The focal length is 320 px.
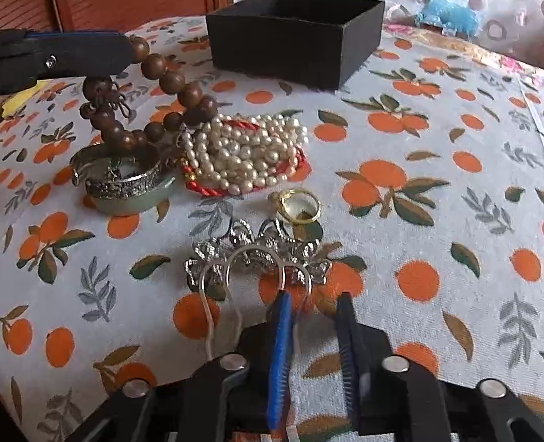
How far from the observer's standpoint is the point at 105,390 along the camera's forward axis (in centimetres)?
11.1

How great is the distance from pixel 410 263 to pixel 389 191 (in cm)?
4.7

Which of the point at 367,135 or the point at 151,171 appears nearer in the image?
the point at 151,171

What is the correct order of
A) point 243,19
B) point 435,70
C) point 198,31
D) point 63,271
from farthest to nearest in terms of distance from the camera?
1. point 198,31
2. point 435,70
3. point 243,19
4. point 63,271

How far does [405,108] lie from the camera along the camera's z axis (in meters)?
0.22

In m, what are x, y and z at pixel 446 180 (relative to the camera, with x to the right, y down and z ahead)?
(0.103, -0.025, 0.169)

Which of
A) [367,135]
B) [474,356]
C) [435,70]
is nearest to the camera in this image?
[474,356]

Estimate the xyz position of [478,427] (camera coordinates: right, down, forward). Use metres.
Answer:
(0.049, 0.051, 0.053)

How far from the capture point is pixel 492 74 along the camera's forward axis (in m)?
0.26

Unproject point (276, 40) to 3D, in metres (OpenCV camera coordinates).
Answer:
(0.000, -0.143, 0.223)

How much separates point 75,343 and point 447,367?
0.551ft

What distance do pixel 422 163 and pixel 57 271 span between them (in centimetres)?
22.7

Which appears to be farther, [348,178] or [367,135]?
[367,135]

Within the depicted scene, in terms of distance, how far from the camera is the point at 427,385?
6.6 cm

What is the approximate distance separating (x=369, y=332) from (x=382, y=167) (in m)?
0.11

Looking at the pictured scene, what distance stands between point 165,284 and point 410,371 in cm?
11.2

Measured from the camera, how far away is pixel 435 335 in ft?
0.38

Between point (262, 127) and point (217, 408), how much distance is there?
15.3cm

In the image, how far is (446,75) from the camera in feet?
0.85

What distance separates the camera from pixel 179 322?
13.0 cm

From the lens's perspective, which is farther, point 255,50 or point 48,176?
point 255,50

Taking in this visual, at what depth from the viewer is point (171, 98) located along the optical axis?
0.25 metres

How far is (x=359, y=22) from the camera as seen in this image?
0.687 feet
